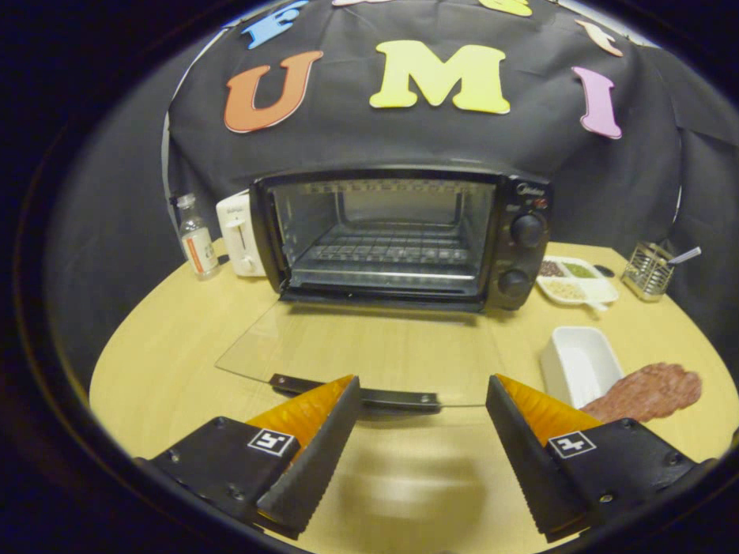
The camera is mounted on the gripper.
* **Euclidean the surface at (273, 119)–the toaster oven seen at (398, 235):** 54.6cm.
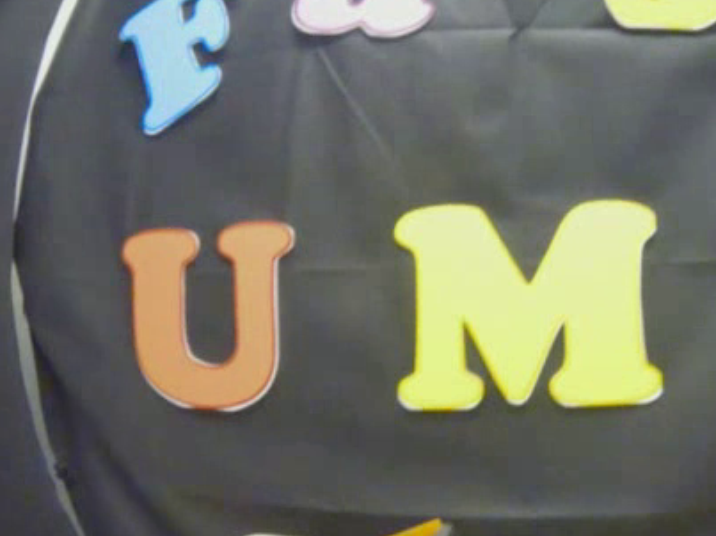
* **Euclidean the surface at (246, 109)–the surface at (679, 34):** 68.1cm.
